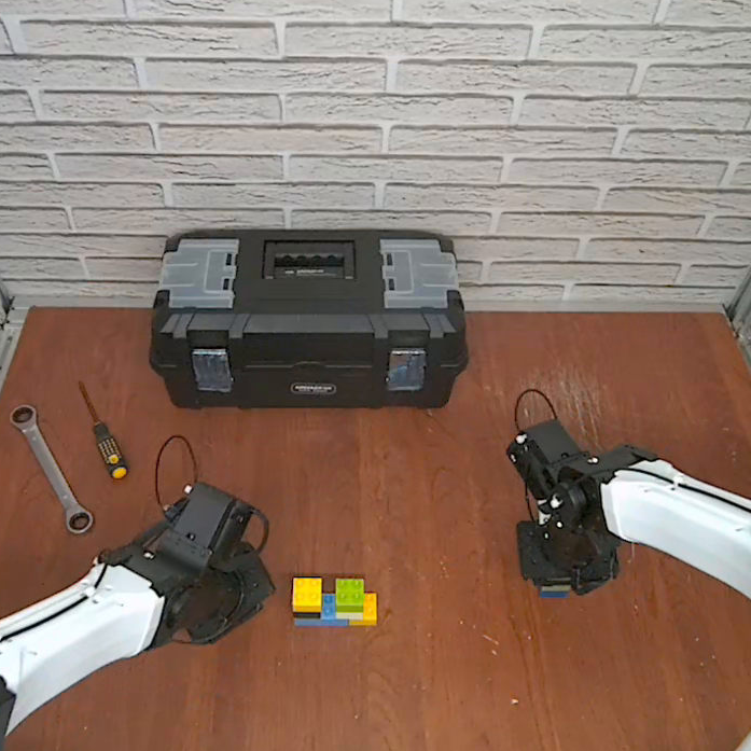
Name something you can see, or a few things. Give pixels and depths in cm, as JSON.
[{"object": "silver combination wrench", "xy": [77, 519], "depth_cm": 98.6}, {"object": "yellow black screwdriver", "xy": [109, 450], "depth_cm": 102.5}, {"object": "black plastic toolbox", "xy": [242, 319], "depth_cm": 97.0}]
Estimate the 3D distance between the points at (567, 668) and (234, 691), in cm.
37.4
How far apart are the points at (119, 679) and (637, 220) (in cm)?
94.2
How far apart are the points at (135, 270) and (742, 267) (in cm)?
94.4
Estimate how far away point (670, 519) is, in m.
0.608
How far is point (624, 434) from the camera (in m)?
1.090
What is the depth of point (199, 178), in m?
1.098
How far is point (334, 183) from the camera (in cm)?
110.7
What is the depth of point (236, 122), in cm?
103.0
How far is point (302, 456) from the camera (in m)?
1.056
